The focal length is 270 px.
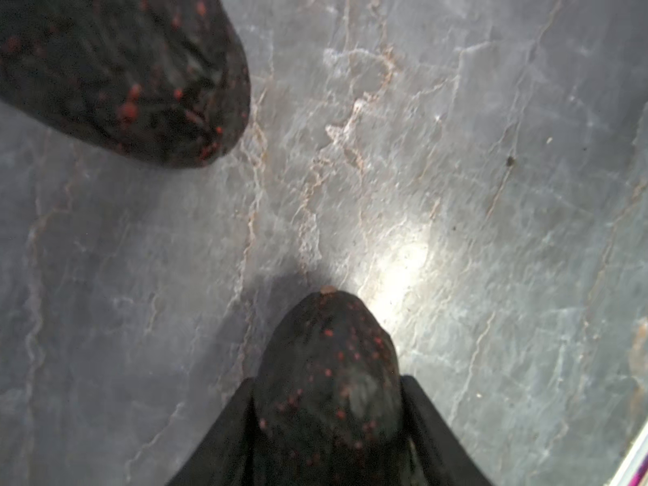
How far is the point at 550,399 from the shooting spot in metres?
0.125

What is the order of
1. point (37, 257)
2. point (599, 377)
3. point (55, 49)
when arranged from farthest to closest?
point (599, 377)
point (37, 257)
point (55, 49)

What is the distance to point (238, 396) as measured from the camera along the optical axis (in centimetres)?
7.6

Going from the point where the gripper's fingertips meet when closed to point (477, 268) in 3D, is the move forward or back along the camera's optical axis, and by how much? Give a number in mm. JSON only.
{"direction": "forward", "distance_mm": 20}

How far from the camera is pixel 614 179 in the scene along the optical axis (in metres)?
0.119

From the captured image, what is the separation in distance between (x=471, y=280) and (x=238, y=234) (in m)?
0.096

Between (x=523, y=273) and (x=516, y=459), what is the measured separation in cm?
8.1

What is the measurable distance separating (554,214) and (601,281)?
3.9 cm

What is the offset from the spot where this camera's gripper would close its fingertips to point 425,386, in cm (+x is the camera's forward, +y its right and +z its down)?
(2.2, 4.4, 0.7)

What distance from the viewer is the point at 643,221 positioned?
0.123 m

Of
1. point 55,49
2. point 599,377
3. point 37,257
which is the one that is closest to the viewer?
point 55,49

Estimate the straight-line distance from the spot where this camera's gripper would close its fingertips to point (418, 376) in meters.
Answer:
0.046

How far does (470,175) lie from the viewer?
11.0 cm

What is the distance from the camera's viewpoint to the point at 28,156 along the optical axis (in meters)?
0.089

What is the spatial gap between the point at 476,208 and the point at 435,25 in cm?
6.8

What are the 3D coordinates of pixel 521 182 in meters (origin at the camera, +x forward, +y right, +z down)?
(0.113, 0.082, -0.024)

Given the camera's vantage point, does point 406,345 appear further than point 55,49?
Yes

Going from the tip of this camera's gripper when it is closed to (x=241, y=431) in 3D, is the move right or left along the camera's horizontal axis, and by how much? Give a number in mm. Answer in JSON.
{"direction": "left", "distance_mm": 18}

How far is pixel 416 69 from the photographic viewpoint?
0.103 meters

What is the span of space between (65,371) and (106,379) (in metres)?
0.014

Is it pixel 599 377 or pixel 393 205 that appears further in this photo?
pixel 599 377

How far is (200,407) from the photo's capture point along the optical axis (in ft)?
0.344

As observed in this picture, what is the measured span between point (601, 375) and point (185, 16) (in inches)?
7.90

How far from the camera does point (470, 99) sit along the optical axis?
0.107m

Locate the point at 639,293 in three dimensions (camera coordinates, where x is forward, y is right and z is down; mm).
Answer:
(126, 146, 22)

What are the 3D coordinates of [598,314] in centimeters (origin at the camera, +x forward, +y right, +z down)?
(12.5, 12.5, 3.0)

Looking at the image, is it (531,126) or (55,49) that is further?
(531,126)
